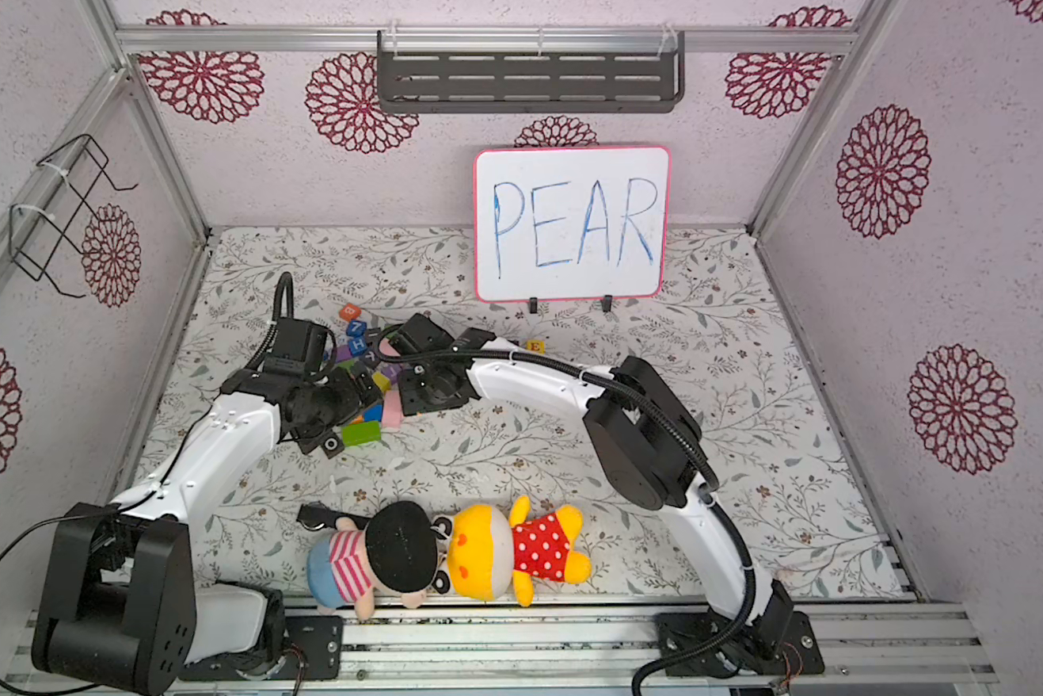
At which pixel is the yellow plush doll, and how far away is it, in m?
(489, 553), 0.762 m
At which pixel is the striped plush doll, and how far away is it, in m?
(394, 554), 0.743 m
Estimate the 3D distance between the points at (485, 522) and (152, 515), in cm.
45.7
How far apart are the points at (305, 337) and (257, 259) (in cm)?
55.2
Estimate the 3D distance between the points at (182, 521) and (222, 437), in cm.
9.9
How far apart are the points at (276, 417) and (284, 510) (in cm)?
34.2
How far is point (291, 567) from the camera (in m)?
0.821
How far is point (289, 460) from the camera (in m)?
0.921
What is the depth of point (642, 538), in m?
0.845
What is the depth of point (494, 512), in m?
0.793
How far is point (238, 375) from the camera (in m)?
0.641
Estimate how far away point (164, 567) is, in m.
0.414
